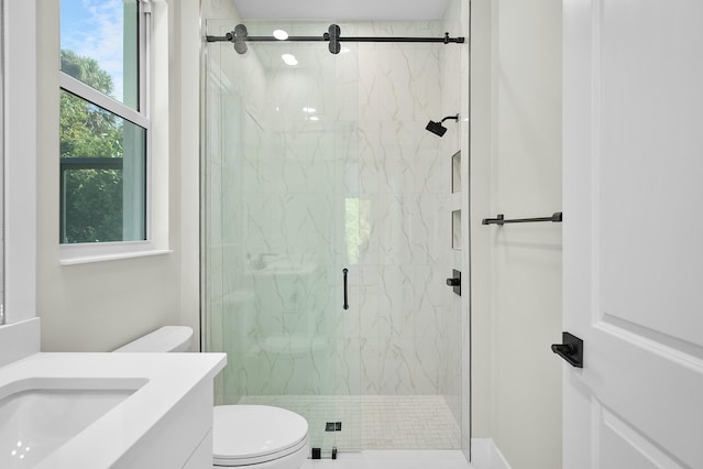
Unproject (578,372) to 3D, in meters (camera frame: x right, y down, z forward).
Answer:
(0.51, 0.31, 0.94)

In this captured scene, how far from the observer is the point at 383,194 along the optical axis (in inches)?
115

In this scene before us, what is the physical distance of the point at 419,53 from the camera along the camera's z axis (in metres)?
2.90

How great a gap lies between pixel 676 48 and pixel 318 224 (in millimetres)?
1601

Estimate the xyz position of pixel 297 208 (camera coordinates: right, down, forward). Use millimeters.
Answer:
(-268, -128, 2072)

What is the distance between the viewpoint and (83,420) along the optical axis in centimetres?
88

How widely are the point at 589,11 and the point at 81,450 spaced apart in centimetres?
120

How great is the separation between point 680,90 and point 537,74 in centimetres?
101

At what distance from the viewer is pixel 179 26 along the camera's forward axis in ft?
6.87

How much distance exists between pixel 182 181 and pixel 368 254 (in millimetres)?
1336

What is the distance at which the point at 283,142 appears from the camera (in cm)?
207

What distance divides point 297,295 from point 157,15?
148cm

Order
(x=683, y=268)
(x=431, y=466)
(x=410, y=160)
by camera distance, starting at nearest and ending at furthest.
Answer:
(x=683, y=268) < (x=431, y=466) < (x=410, y=160)

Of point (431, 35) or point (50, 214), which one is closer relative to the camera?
point (50, 214)

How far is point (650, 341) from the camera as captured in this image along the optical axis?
71cm

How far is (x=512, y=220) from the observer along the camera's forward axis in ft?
5.42

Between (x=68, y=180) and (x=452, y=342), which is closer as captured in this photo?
(x=68, y=180)

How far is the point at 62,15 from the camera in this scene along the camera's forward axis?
4.37 feet

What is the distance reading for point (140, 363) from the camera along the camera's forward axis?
995 millimetres

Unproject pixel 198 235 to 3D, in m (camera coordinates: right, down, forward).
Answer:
(-0.78, 0.00, 2.14)

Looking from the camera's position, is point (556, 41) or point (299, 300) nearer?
point (556, 41)

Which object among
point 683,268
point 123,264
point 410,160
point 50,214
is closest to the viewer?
point 683,268

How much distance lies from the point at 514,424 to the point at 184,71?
2265 mm
